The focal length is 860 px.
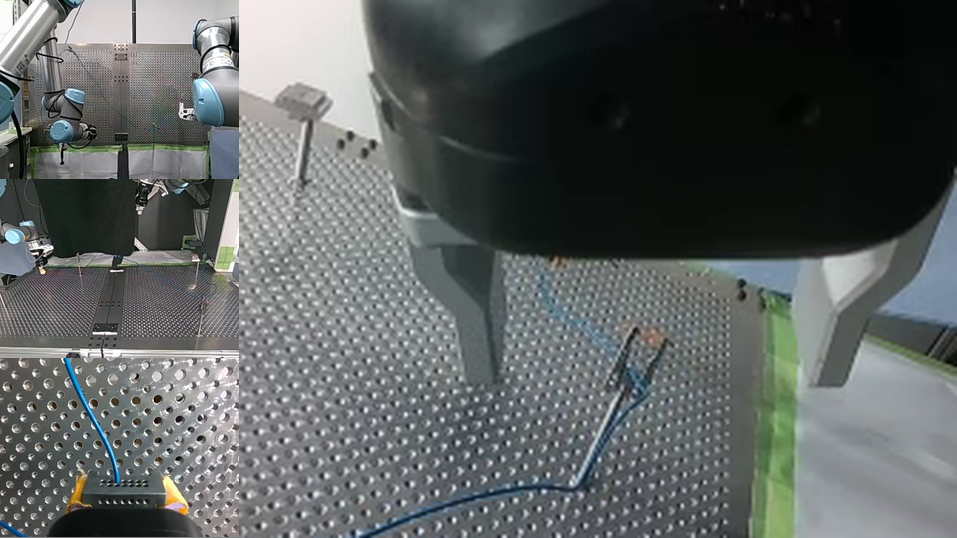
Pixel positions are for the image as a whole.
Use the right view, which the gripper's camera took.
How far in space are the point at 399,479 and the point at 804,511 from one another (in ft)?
1.222

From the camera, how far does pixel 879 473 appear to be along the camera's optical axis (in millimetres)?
881

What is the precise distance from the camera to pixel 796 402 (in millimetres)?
932

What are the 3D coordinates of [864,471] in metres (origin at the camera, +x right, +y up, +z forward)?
(0.273, -0.207, 0.879)

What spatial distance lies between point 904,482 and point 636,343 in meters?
0.312

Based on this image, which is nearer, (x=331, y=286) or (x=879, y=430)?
(x=331, y=286)

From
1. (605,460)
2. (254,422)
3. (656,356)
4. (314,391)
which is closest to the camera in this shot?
(254,422)

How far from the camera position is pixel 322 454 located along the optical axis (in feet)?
2.143

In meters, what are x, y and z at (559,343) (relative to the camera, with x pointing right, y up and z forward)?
(-0.039, -0.075, 0.876)

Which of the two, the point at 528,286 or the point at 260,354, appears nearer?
the point at 260,354

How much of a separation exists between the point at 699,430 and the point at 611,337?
14.7 centimetres

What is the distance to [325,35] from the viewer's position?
60.19 inches

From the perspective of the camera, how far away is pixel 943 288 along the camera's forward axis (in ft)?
3.814

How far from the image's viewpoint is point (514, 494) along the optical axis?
0.682 metres

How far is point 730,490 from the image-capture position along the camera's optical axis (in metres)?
0.774

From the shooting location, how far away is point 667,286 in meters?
1.050

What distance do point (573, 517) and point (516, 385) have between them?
0.156 metres

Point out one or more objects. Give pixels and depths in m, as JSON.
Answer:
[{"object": "thin post", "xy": [599, 439], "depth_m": 0.747}, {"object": "clip", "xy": [622, 366], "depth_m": 0.861}, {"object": "flat-headed post", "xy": [305, 115], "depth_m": 0.886}]
